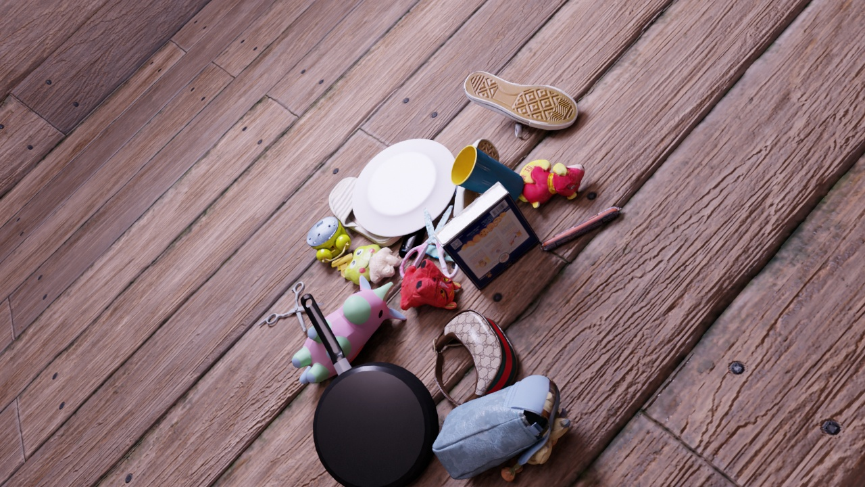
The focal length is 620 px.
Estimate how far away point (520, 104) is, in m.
1.23
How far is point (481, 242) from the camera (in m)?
1.05
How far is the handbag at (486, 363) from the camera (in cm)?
101.5
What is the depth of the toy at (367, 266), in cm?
124.8
